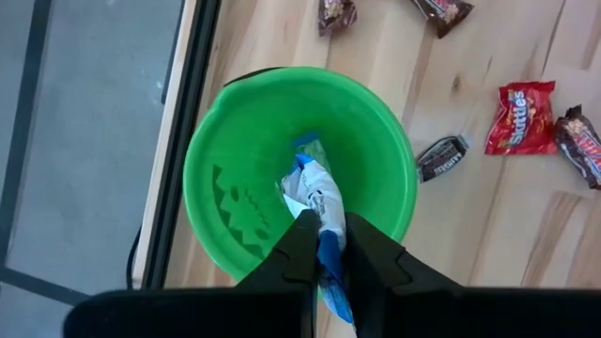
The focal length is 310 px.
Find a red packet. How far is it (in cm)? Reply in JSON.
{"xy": [522, 131], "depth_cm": 31.3}
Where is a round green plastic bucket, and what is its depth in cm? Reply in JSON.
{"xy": [280, 103], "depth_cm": 26.2}
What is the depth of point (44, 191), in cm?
129.3
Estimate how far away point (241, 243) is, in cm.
25.4
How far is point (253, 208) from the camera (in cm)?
30.9
